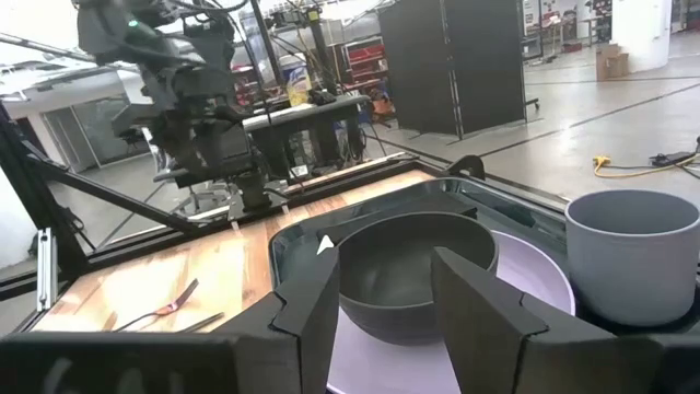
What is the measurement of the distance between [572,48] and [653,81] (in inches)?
39.43

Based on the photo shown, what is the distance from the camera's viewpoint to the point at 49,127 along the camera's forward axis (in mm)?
3523

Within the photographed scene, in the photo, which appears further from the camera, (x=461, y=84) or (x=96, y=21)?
(x=461, y=84)

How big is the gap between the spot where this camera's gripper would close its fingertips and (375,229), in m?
0.269

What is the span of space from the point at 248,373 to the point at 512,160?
353.1cm

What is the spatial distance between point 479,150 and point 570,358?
150.74 inches

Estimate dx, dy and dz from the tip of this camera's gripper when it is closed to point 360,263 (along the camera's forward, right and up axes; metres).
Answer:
(0.251, -0.001, -0.047)

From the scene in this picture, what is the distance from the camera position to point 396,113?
4.657 meters

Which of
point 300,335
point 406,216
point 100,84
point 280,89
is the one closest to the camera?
point 300,335

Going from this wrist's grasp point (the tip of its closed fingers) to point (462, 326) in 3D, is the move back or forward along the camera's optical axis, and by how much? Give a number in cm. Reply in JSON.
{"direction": "back", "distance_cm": 2.7}

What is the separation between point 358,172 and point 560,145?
3141mm

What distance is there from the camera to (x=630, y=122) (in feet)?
10.988

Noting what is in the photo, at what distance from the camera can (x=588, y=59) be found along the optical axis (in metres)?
4.552

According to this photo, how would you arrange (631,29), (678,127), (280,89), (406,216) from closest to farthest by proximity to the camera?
(406,216) < (280,89) < (678,127) < (631,29)

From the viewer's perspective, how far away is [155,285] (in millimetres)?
577

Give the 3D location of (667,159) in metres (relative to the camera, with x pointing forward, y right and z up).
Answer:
(2.538, 2.298, 0.287)

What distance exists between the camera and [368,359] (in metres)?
0.323

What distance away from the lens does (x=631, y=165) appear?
2565mm

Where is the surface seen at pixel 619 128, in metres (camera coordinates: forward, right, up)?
(3.278, 2.517, 0.657)

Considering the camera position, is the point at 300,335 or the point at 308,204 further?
the point at 308,204

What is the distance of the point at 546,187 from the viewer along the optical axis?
2.578 meters

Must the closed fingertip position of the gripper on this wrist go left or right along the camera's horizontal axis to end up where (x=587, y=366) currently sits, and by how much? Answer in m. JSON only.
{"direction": "right", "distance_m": 0.019}

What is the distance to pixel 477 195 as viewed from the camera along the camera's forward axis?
0.592 meters

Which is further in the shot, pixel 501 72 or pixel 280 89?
pixel 501 72

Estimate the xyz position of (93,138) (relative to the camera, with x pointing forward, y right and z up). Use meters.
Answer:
(3.731, -2.735, 0.643)

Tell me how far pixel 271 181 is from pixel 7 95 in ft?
13.670

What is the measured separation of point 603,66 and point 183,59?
5.392 m
